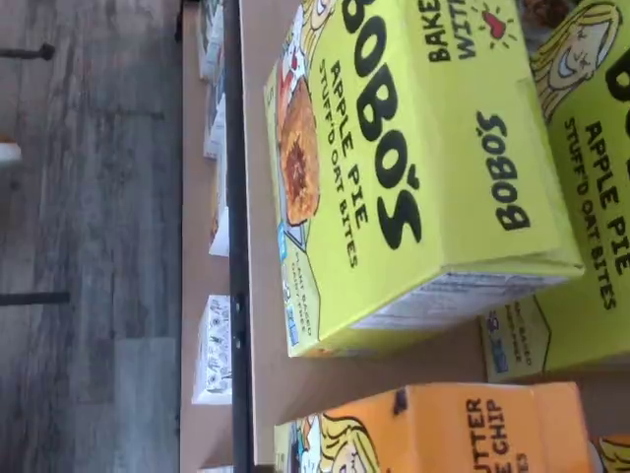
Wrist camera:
[request] What's the camera depth reading for point x=329, y=319 (inches)?
[reply] approximately 9.4 inches
[request] Estimate how far point x=431, y=332 lies from point x=468, y=354 in the physical scene. Use inches.
[reply] approximately 3.3 inches
[request] In this photo, does point x=104, y=96 lie less than 30 inches from the point the shot was taken from? (yes/no)
[reply] no
